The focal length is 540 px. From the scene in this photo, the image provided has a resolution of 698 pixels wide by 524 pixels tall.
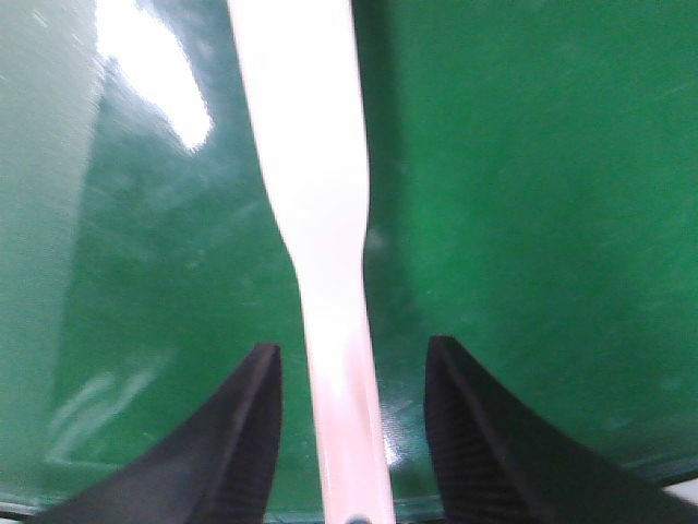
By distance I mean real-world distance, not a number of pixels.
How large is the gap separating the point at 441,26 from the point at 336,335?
142mm

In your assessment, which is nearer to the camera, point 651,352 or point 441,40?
point 441,40

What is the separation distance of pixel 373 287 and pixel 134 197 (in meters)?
0.118

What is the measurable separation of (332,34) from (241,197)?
3.61 inches

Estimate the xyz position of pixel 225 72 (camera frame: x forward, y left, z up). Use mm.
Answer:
(238, 55, 75)

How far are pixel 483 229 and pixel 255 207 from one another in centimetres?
10.7

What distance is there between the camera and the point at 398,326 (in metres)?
0.263

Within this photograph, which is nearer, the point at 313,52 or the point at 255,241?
the point at 313,52

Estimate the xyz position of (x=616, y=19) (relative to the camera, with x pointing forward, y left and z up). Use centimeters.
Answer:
(23.8, -11.7, 9.9)

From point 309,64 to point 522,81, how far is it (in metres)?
0.108

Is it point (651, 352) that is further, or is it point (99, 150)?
point (651, 352)

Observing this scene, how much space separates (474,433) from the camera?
8.7cm

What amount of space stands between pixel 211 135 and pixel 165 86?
0.028m

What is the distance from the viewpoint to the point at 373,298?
10.20 inches

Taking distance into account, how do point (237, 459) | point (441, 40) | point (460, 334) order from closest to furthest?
point (237, 459) < point (441, 40) < point (460, 334)

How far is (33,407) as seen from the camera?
264 millimetres

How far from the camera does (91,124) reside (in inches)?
9.44

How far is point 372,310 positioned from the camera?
26.0 centimetres

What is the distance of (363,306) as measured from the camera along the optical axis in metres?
0.204

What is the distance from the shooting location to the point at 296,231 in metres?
0.197

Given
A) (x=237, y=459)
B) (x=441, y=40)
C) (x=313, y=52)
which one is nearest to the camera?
(x=237, y=459)

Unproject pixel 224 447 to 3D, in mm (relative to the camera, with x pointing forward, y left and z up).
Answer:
(80, 19, -30)

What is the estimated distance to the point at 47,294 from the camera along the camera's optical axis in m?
0.253
